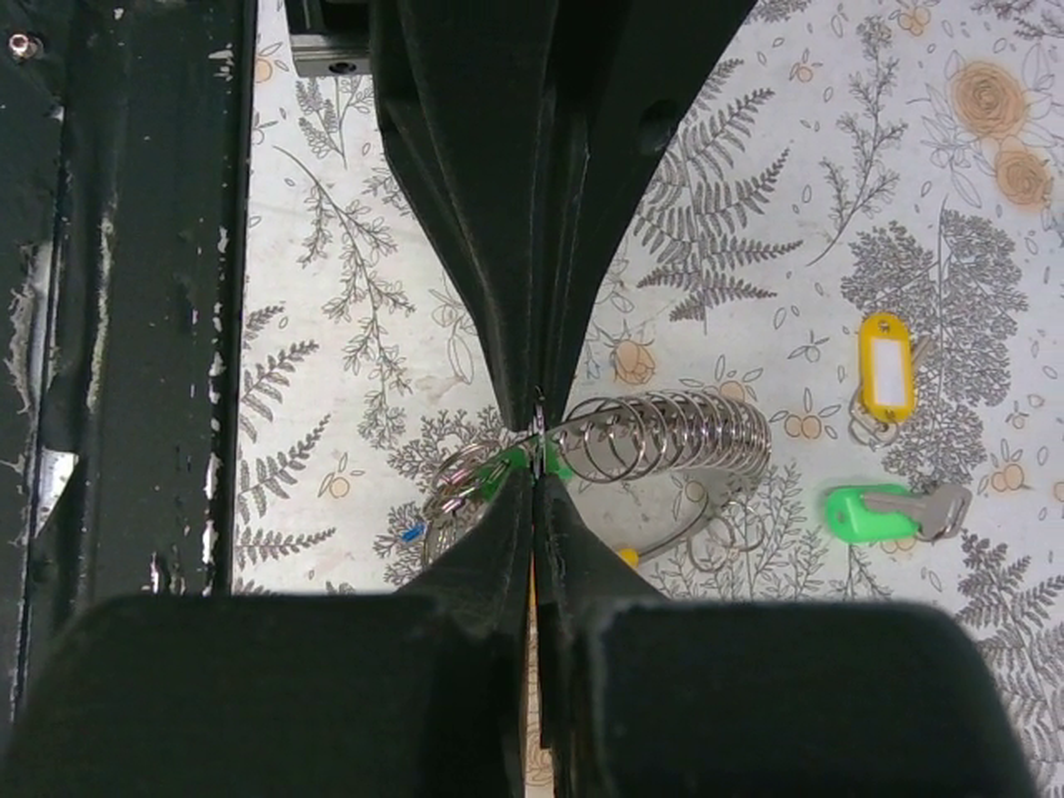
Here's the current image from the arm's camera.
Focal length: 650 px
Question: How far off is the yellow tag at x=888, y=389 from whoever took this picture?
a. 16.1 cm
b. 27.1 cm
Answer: b

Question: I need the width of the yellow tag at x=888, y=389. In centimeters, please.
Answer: 2.2 cm.

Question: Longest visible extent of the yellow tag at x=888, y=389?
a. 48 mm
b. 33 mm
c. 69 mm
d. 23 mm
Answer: a

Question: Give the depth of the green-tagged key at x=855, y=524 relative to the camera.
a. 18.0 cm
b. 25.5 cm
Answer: b

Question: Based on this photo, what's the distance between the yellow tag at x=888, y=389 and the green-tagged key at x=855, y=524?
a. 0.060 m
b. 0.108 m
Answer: a

